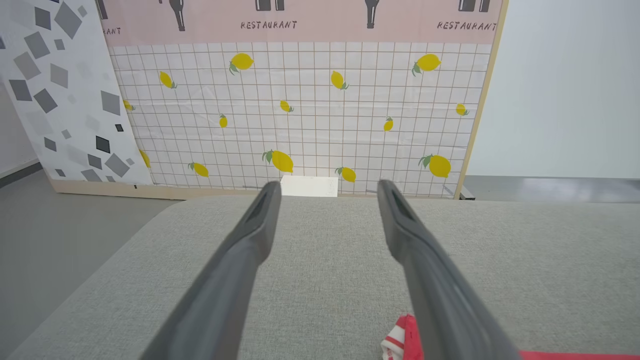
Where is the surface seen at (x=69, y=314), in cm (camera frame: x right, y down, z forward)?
(-27.3, 15.8, 24.7)

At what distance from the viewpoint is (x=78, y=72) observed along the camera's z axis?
85.9cm

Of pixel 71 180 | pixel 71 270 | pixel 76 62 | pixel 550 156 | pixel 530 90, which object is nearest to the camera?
pixel 71 270

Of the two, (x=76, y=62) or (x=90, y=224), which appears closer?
(x=76, y=62)

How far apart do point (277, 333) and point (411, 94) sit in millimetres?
794

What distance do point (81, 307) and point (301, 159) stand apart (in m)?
0.751

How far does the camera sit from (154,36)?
0.782 m

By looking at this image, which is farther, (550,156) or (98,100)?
(550,156)

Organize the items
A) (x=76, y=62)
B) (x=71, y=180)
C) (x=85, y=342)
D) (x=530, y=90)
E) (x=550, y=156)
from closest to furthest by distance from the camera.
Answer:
1. (x=85, y=342)
2. (x=76, y=62)
3. (x=530, y=90)
4. (x=550, y=156)
5. (x=71, y=180)

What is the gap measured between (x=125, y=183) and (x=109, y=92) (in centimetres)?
42.9

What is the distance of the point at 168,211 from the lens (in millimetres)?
435

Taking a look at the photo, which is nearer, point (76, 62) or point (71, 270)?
point (71, 270)

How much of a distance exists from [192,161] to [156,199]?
0.318 metres

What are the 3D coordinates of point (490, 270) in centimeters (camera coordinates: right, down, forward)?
(19.6, 11.5, 27.2)

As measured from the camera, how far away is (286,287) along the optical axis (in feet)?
0.862

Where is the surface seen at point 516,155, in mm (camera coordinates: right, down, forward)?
(878, -67, 1056)

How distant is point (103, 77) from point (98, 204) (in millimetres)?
607

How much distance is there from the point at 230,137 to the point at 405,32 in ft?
2.299

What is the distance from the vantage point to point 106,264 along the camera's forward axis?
32.2 centimetres

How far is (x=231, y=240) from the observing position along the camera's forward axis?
0.075 metres

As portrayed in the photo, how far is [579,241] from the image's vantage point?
0.313 metres

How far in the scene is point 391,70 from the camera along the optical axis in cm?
78.2

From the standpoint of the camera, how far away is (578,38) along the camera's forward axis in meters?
0.835
